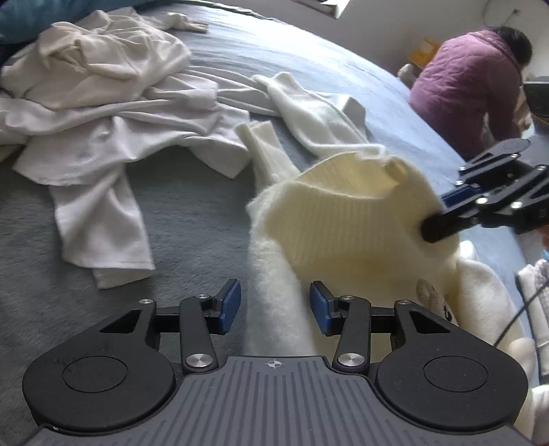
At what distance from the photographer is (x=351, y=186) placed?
0.466 ft

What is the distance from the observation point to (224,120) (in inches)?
11.13

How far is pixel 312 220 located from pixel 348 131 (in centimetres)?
27.0

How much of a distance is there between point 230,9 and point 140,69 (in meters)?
0.968

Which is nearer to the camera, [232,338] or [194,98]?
[232,338]

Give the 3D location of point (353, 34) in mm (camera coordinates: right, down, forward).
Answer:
(623, -1522, 1563)

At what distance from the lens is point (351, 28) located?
1520mm

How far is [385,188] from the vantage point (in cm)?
13.4

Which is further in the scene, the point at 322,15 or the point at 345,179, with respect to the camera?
the point at 322,15

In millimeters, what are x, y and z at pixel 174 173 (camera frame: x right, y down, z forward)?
(-93, -48, 219)

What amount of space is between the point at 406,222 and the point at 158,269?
16.3 centimetres

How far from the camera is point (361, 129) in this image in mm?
420

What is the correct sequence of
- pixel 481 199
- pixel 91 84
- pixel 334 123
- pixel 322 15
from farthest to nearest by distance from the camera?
pixel 322 15 > pixel 334 123 > pixel 91 84 > pixel 481 199

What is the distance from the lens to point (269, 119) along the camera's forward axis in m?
0.329

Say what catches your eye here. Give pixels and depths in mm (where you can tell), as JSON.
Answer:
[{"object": "grey bedspread", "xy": [86, 309], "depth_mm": 127}, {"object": "purple jacket", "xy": [474, 75]}, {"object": "cream knit sweater", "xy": [343, 223], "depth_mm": 134}]

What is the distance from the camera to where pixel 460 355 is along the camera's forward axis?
52 millimetres

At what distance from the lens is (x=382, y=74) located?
3.425ft
